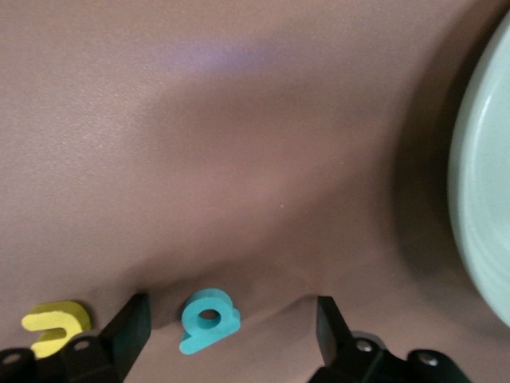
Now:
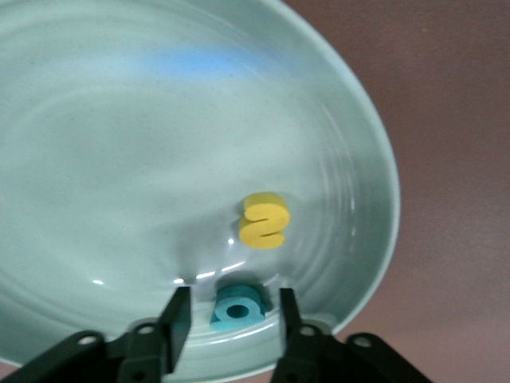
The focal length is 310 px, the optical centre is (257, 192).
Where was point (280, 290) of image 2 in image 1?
on the gripper
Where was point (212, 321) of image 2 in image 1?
out of view
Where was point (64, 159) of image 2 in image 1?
out of view
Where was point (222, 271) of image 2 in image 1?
out of view
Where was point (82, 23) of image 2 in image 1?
out of view
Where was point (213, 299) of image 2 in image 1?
out of view
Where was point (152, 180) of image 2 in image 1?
out of view
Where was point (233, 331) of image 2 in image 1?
out of view
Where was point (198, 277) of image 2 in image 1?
out of view
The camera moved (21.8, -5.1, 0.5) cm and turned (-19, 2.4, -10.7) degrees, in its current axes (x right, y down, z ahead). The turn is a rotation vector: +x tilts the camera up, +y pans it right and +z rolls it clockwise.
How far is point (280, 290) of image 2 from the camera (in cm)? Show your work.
In image 1: it moves with the camera, so can't triangulate
Depth by eye ≈ 15.1 cm
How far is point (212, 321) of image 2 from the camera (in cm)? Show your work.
In image 1: out of view, so can't triangulate
Depth by eye ≈ 16.4 cm
